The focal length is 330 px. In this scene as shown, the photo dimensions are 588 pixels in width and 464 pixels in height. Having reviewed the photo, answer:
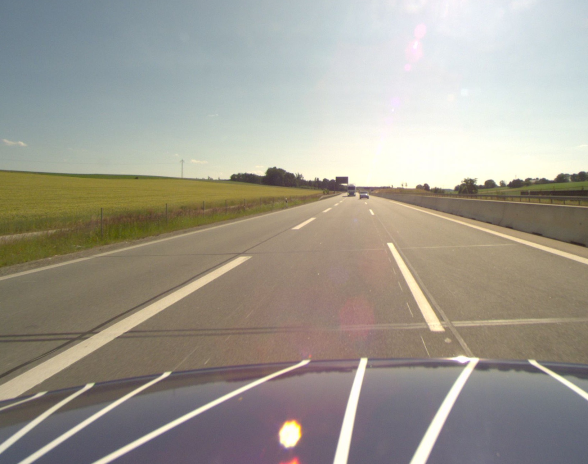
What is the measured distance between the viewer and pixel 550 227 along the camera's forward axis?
342 inches

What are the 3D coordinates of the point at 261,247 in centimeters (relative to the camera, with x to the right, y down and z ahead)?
(-85, 46, 1074)

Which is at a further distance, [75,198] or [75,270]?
[75,198]

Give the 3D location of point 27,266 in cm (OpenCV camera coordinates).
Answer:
(-706, 85, 1101)

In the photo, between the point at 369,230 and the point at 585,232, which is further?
the point at 369,230

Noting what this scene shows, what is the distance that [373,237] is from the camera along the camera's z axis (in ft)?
37.2

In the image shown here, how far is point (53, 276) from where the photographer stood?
28.6 feet

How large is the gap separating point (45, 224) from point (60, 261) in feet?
71.1

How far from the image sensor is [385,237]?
432 inches

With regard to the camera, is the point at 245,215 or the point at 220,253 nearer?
the point at 220,253

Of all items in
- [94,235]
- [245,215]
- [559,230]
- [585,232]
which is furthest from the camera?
[245,215]

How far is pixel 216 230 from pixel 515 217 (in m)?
12.9

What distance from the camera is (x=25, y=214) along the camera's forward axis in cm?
2933

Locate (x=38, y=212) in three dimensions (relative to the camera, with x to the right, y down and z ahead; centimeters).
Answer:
(-1972, -189, 3129)

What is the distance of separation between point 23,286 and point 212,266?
3391mm

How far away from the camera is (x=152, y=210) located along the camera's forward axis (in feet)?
135

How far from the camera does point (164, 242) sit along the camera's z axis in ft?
43.6

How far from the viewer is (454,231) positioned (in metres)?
11.6

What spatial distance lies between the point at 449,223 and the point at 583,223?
22.5ft

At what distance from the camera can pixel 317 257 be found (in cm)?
861

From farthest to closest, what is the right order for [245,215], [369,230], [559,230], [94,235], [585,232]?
[245,215], [94,235], [369,230], [559,230], [585,232]

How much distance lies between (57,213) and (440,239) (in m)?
31.0

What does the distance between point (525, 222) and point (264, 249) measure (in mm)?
8912
